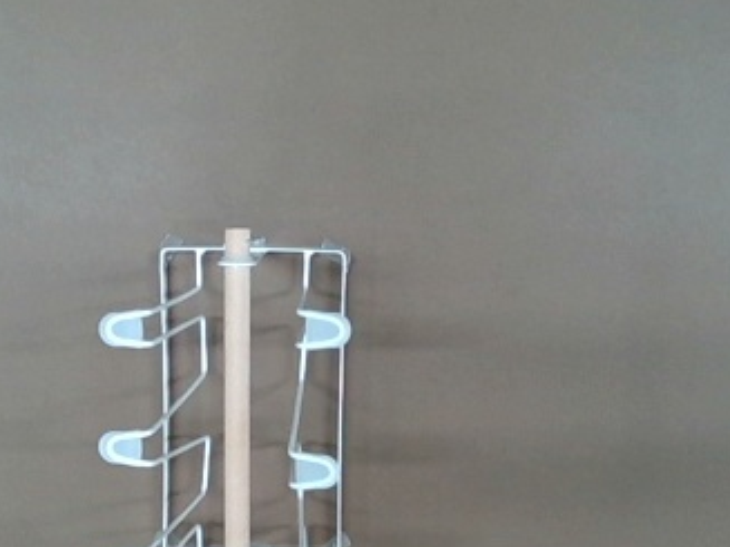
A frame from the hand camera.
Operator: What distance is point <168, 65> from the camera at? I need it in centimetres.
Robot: 61.2 centimeters.
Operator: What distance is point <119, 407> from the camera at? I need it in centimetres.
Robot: 62.0 centimeters.
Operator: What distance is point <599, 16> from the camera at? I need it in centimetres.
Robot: 63.2 centimeters.
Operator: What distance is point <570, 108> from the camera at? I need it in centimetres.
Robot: 63.4 centimeters.
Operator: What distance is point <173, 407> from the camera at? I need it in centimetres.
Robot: 61.4 centimeters.
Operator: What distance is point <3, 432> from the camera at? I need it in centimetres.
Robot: 61.4 centimeters.
